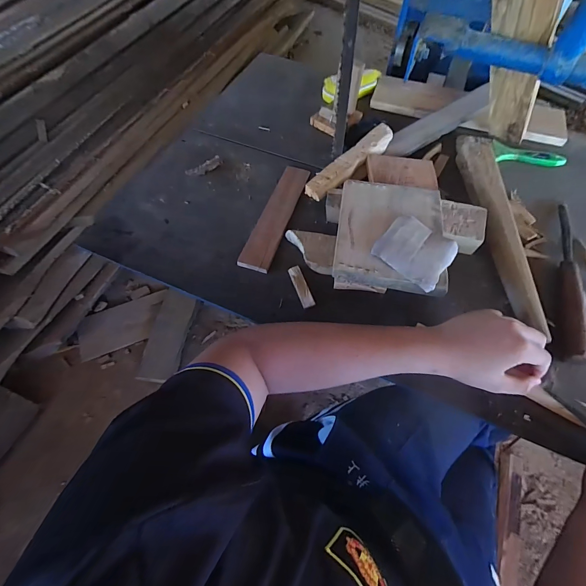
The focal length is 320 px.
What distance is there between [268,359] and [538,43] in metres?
0.457

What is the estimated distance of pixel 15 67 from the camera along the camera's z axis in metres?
0.870

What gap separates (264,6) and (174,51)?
0.600 m

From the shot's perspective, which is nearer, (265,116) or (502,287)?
(502,287)

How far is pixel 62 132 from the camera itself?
0.997 metres

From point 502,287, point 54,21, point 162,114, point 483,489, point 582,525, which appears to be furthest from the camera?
point 162,114

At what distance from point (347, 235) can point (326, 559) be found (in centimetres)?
34.0

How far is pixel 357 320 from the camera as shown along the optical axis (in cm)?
46.5

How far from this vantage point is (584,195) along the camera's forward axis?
53.9 centimetres

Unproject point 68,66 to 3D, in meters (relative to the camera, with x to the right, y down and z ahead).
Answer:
(-0.655, -0.662, 0.935)

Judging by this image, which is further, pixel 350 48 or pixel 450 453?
pixel 450 453

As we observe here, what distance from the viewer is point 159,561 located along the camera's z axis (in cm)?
15.7

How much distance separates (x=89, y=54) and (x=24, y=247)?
0.625m

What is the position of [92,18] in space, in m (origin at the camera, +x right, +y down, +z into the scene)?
(-0.629, -0.866, 1.001)

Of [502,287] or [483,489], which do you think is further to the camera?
[483,489]

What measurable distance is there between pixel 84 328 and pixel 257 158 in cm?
95.6

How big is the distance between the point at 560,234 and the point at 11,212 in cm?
135.0

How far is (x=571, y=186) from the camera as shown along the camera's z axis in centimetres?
55.2

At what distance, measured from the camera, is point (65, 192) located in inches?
40.87

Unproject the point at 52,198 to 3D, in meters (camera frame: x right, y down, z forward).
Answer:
(-0.744, -0.295, 1.002)

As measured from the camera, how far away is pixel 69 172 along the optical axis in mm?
1042

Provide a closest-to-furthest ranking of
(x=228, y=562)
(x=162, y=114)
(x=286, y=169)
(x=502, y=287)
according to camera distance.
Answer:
(x=228, y=562) → (x=502, y=287) → (x=286, y=169) → (x=162, y=114)

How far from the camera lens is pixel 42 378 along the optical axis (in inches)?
43.00
